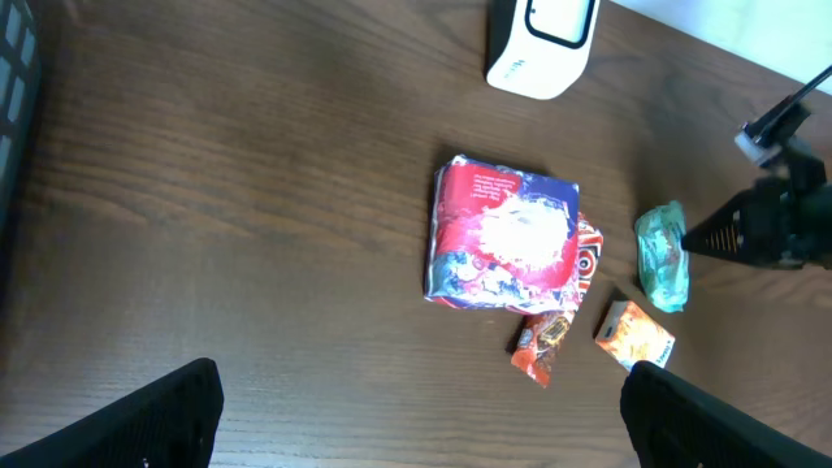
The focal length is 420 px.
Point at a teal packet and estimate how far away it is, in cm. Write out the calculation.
Pixel: (659, 226)
Opposite edges: (659, 206), (666, 311)
Apparent size = √((666 - 659)² + (311 - 206)²) = 105 px
Real size ≈ 11.4 cm
Distance from the camera = focal length · real size / apparent size = 420 · 11.4 / 105 = 45.6 cm
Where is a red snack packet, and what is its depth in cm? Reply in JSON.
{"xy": [547, 325], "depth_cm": 38.8}
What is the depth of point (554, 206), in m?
0.362
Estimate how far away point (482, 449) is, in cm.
37.7
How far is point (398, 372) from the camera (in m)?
0.358
